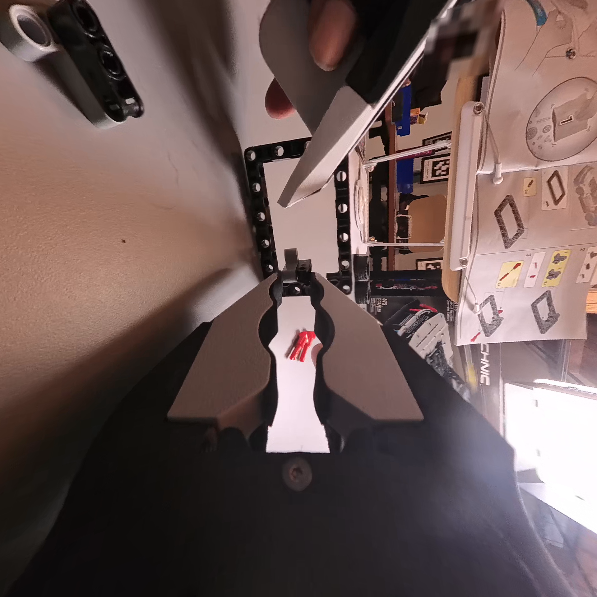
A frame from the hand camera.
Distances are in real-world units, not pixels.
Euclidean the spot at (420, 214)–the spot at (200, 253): 182.0cm.
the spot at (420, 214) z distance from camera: 164.0cm.
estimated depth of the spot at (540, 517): 46.2cm.
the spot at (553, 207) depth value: 34.2cm.
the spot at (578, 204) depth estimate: 34.2cm.
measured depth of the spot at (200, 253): 11.6cm.
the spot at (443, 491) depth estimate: 4.7cm.
